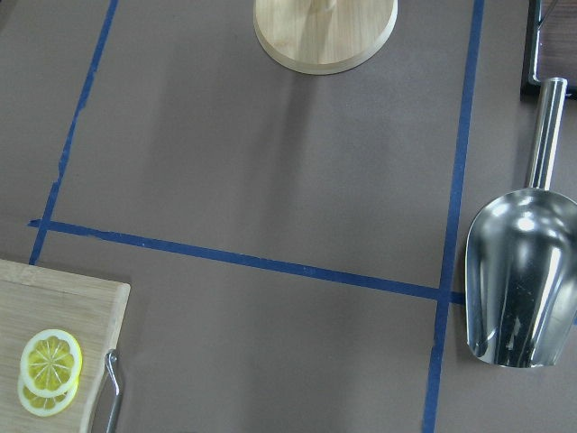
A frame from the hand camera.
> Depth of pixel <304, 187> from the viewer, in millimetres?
~406 millimetres
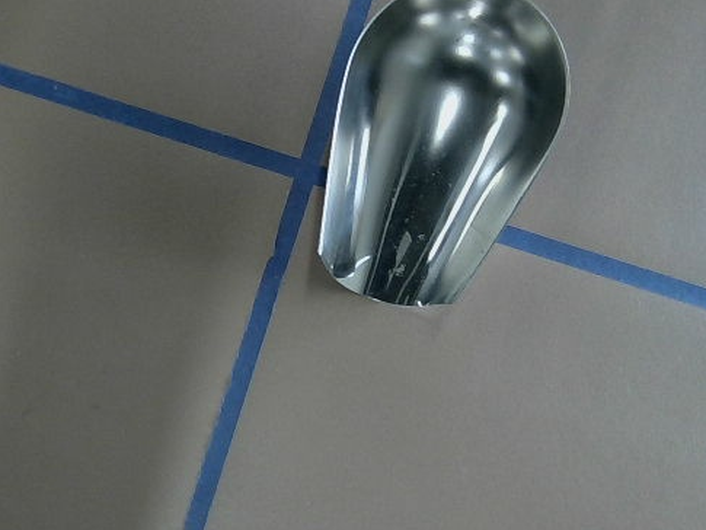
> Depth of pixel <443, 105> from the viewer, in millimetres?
~298 millimetres
